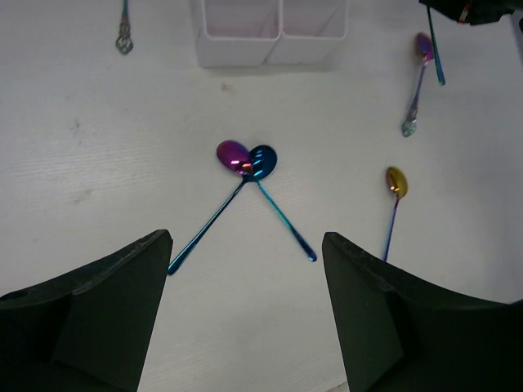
How far sideways must you move the gripper to be aligned with the blue spoon at (263, 160)? Report lengths in millimetres.
Right by 11 mm
Estimate how far the purple-bowled spoon at (233, 156) sits to the left or right of the gripper tips. Report lengths in millimetres.
Left by 28 mm
Distance the end effector must still advance to draw even with the blue spoon at (263, 160)? Report lengths in millimetres.
225 mm
Say how far the tool tip is from the gold spoon at (396, 182). Report lengths in millimetres.
403 mm
How far away along the pointing direction is the purple-bowled spoon at (233, 156) from the gripper fingertips? Report lengths in millimetres.
224 mm
